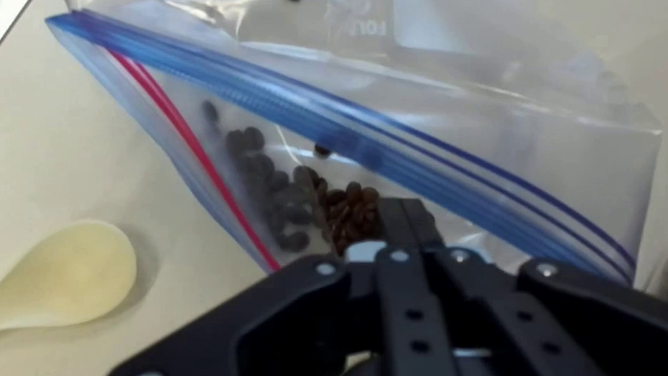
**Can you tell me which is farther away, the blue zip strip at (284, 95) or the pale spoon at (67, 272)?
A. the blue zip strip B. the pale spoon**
B

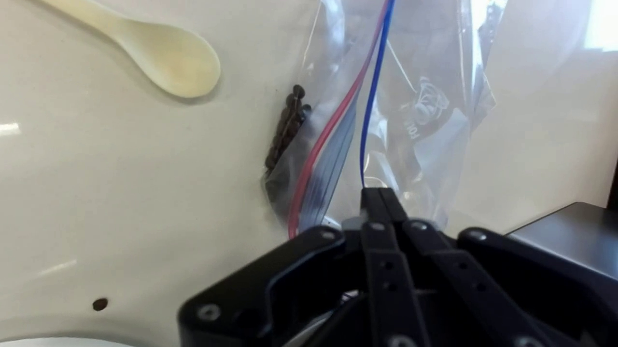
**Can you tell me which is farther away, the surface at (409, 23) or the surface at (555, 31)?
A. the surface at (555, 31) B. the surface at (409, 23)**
A

